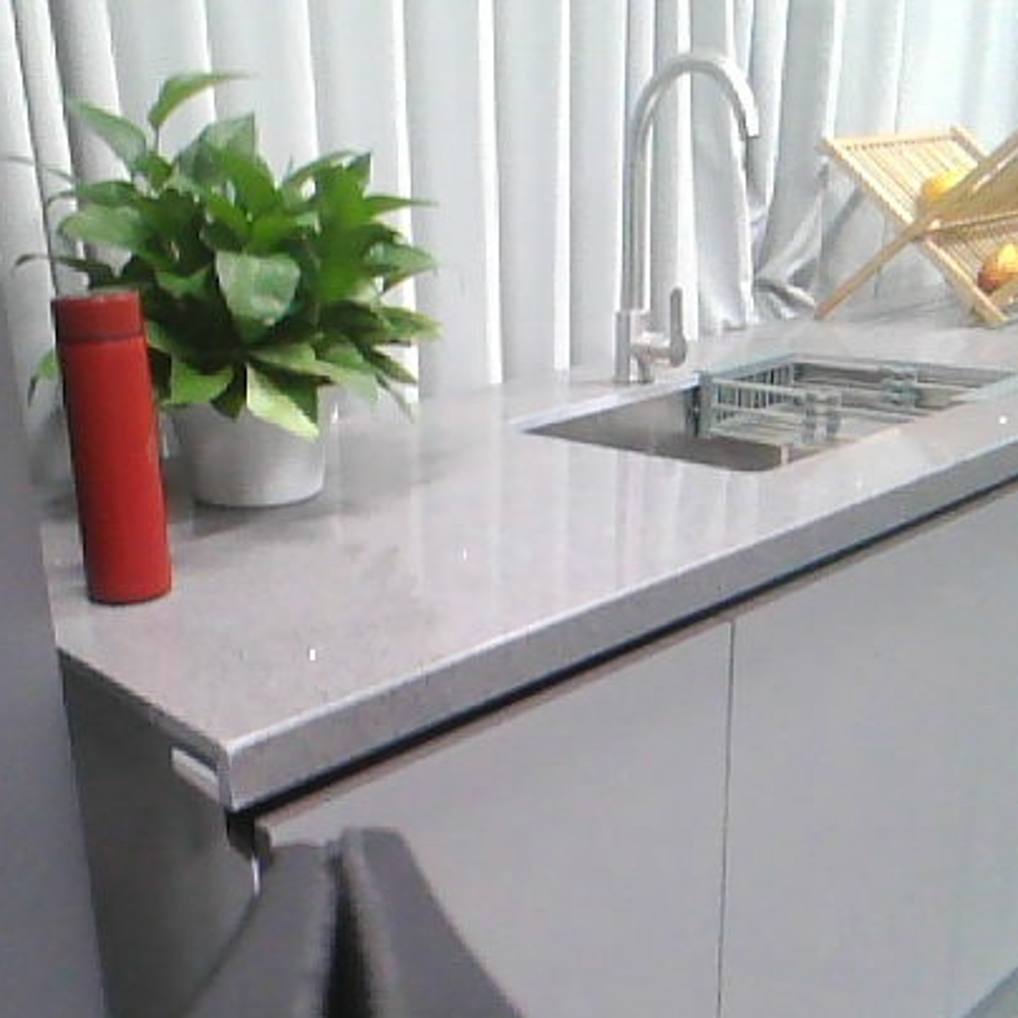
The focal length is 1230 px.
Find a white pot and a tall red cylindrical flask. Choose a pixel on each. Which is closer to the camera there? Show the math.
White pot: pixel (255, 464), depth ≈ 116.5 cm
Tall red cylindrical flask: pixel (114, 447), depth ≈ 91.3 cm
Depths: 91.3 < 116.5
Closer to the camera: tall red cylindrical flask
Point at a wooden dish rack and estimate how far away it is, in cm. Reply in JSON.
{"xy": [999, 202], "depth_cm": 193.2}
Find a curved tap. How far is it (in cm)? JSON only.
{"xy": [636, 228], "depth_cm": 174.2}
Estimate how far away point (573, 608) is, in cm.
89.9
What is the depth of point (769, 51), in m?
1.908
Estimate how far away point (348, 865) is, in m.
0.106
